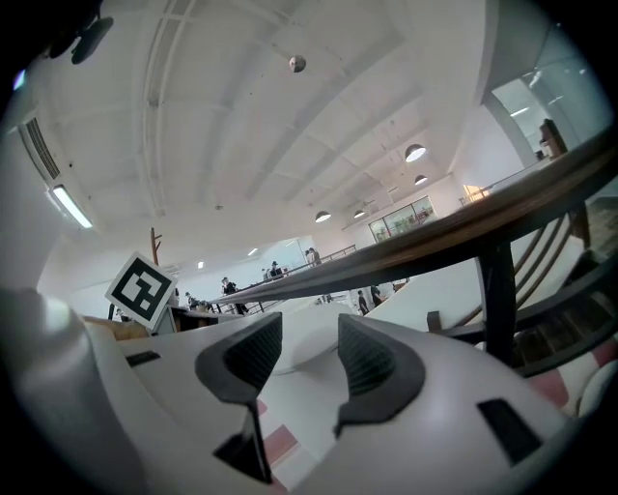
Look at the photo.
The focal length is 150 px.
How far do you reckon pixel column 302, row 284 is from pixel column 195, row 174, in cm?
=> Straight line: 367 cm.
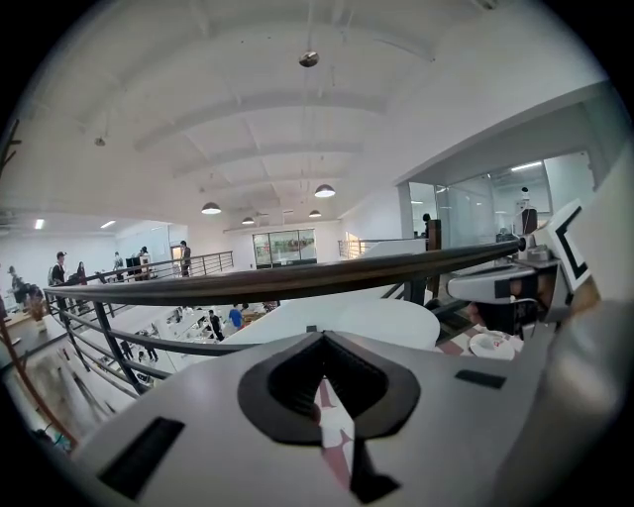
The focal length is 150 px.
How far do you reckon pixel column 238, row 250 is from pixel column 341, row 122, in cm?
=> Straight line: 541 cm.
